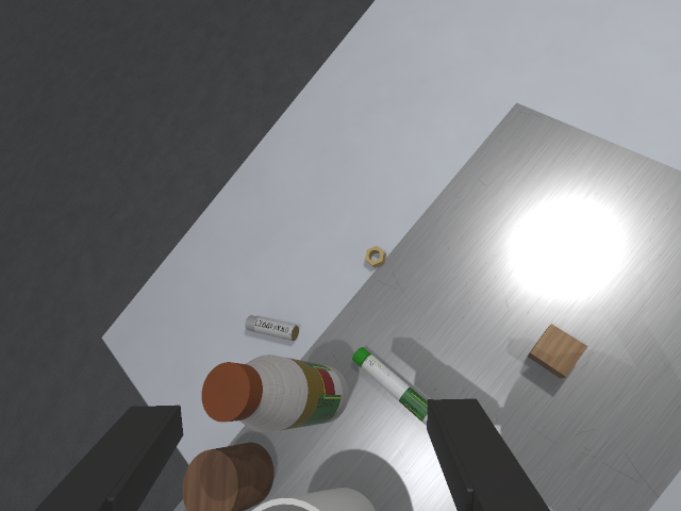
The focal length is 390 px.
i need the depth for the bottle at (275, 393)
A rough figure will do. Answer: It's roughly 0.22 meters from the lens.
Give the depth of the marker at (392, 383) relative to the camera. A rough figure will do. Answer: Depth: 0.30 meters.
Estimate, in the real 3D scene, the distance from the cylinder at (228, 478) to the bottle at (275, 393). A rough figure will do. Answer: About 0.11 meters, straight-line.
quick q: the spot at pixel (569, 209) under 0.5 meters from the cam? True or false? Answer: True
